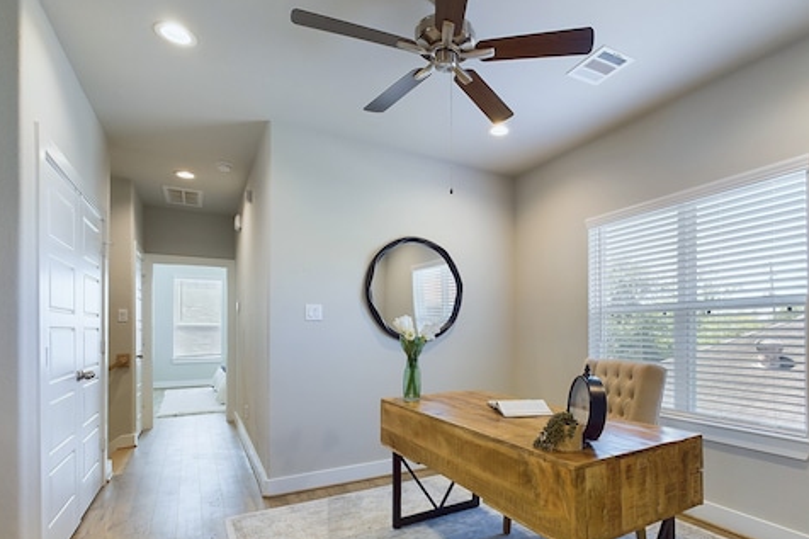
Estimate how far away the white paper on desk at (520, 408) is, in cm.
201.8
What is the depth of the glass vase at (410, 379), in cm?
246.1
